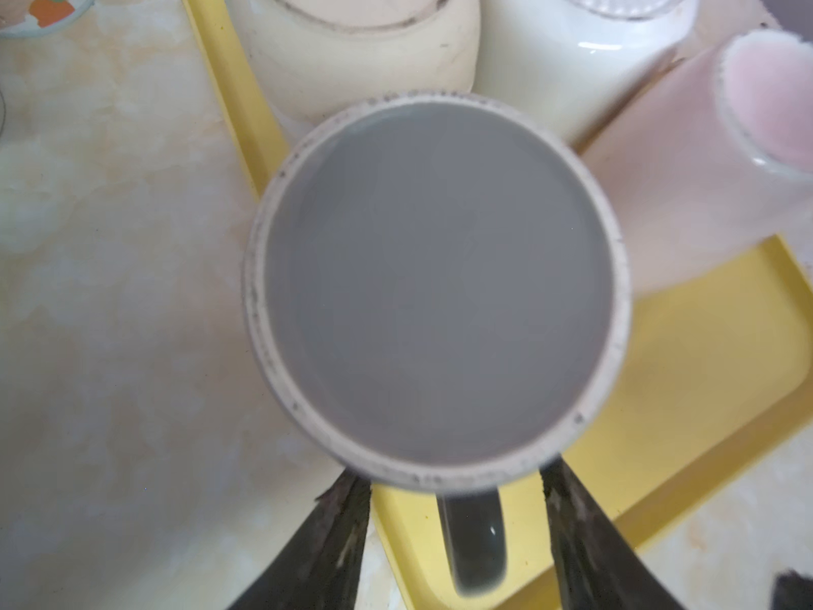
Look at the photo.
Would moving the gripper 20 centimeters in its pointing direction leave it still before the yellow tray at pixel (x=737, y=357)? Write 1 for yes and 0 for no.
Answer:
0
Is the yellow tray right of the gripper or left of it?
Answer:
right
